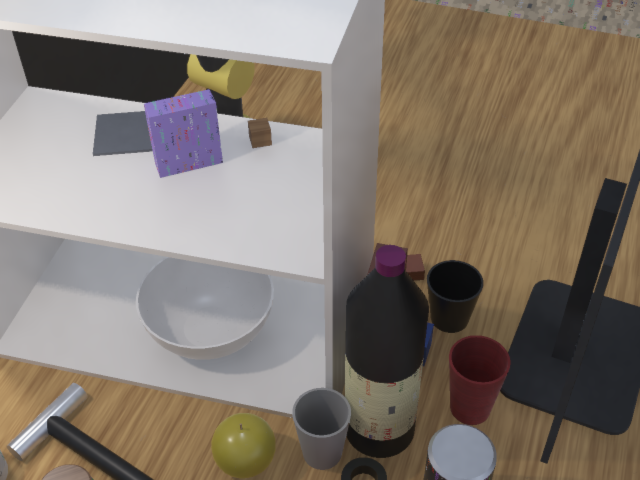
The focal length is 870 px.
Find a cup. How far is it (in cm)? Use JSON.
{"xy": [453, 287], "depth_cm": 121.0}
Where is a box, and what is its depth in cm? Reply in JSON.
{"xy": [184, 133], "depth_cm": 98.5}
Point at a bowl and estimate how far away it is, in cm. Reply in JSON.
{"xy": [203, 307], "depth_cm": 121.7}
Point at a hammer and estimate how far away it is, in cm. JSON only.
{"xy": [72, 437], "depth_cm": 105.8}
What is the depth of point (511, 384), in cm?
112.3
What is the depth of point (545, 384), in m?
1.122
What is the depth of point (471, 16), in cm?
177.0
